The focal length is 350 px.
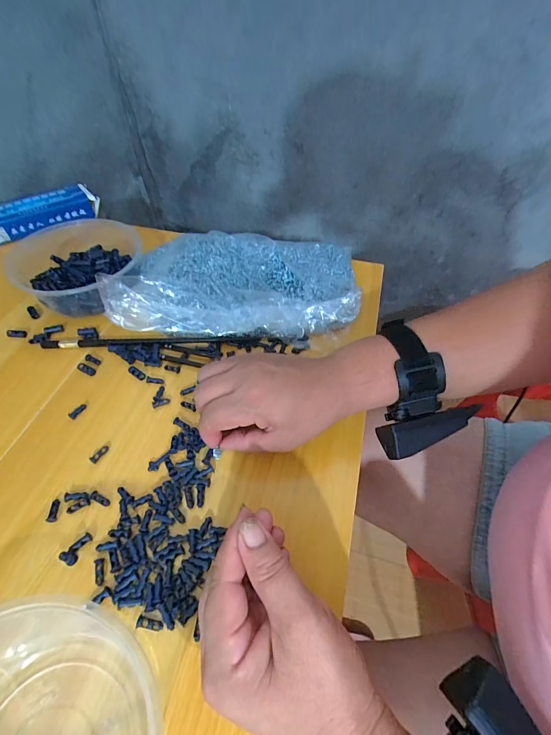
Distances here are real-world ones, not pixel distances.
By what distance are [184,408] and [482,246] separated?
768 millimetres

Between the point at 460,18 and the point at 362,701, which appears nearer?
the point at 362,701

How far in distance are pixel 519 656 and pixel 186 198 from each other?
0.964m

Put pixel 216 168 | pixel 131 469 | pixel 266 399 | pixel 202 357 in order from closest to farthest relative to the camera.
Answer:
pixel 266 399
pixel 131 469
pixel 202 357
pixel 216 168

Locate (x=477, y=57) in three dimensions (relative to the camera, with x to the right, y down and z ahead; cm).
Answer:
(32.9, -50.4, 56.8)

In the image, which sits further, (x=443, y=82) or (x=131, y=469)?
(x=443, y=82)

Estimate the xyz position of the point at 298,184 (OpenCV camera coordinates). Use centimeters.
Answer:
(5.3, -41.6, 79.2)

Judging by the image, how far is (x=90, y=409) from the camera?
329 mm

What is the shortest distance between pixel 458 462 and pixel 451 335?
16.1cm

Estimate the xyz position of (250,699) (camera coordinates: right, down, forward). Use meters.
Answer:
(-0.012, 0.153, 0.160)

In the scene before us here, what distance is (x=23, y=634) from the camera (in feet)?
0.685

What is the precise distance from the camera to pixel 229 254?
424 millimetres

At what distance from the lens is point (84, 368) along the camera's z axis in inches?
14.00

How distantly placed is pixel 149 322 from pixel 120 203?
61.1 cm

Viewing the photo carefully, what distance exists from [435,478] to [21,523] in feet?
1.217

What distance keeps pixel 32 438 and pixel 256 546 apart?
24.0cm

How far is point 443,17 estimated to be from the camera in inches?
19.92

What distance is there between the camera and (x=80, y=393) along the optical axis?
34.1 cm

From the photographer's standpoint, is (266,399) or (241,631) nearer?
(241,631)

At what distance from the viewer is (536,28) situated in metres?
0.525

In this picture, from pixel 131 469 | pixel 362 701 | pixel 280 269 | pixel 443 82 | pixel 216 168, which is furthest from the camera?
pixel 216 168

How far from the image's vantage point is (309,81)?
583 millimetres

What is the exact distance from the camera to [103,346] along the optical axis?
0.375 m
